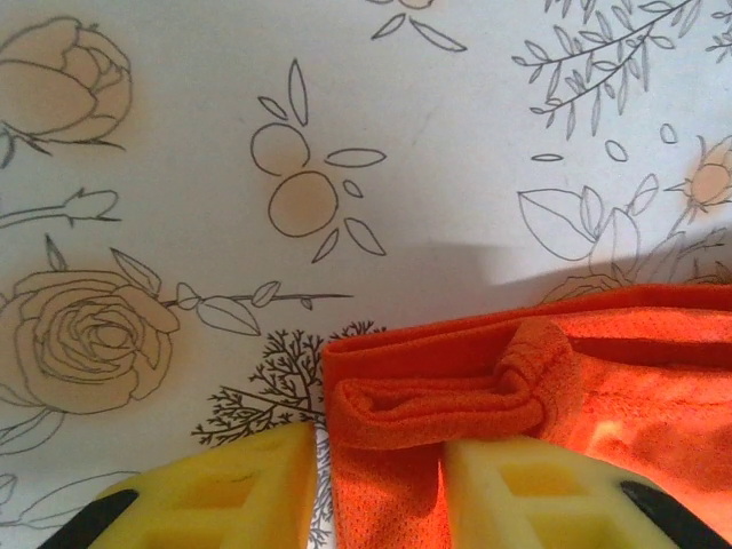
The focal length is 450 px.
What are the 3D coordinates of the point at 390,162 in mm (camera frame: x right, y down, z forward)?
(4, -21, 82)

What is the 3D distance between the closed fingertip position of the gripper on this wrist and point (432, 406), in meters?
0.02

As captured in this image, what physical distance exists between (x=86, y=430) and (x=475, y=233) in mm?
81

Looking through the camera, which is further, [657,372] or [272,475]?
[657,372]

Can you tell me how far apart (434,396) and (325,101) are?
5.7 cm

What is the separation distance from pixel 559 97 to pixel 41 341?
4.13 inches

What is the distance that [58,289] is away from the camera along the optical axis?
0.07 meters

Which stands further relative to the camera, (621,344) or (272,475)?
(621,344)

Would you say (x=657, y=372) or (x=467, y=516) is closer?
(x=467, y=516)

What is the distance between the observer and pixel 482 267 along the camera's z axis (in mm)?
95

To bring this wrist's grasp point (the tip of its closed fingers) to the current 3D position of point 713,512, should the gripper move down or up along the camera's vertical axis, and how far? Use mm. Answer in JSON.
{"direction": "down", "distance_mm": 26}

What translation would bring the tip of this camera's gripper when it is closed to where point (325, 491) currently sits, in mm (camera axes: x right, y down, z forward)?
(-12, 13, 3)

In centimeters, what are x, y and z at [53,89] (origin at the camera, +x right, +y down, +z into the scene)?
(-4.5, -2.6, 6.3)

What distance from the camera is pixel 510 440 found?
7.7 centimetres

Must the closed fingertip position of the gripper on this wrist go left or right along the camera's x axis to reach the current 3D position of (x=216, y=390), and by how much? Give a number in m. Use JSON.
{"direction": "left", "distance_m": 0.030}

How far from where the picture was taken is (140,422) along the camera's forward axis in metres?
0.08

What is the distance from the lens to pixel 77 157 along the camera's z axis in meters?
0.07

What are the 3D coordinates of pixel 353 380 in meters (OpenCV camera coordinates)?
(-0.003, 0.020, 0.087)

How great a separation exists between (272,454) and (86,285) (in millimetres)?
41

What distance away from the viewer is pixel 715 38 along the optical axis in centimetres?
10.0

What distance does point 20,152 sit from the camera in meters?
0.06

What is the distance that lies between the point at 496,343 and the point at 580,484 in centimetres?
3.2

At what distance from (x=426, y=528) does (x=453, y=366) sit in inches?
1.42

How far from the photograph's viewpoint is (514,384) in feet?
0.28

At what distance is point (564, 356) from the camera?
0.282ft
